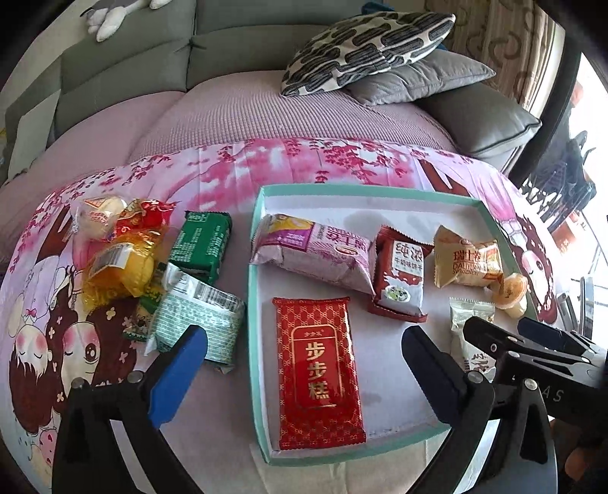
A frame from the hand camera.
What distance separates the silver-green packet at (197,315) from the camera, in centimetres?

About 13.7 cm

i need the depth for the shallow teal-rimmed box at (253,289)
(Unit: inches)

About 6.3 in

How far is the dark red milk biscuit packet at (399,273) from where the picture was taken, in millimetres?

About 172 mm

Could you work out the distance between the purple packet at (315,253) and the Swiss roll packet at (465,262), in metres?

About 0.135 m

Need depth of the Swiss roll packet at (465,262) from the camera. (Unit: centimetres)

About 17.0 cm

